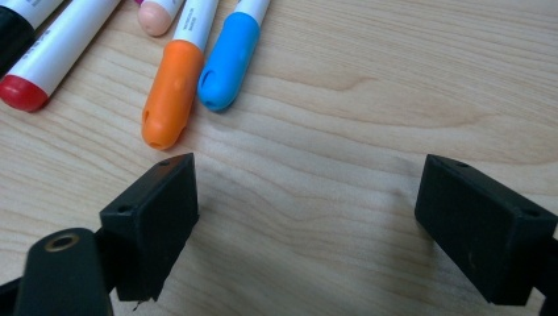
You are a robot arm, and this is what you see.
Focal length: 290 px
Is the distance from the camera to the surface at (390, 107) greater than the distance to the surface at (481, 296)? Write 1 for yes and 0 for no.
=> 1
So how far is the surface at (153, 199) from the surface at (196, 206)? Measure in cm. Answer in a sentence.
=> The estimated distance from the surface at (196, 206) to the surface at (153, 199) is 3.7 centimetres.
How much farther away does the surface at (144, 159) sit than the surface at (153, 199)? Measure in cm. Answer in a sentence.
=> Depth-wise, the surface at (144, 159) exceeds the surface at (153, 199) by 4.9 centimetres.
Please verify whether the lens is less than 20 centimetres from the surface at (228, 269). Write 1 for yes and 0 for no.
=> 1
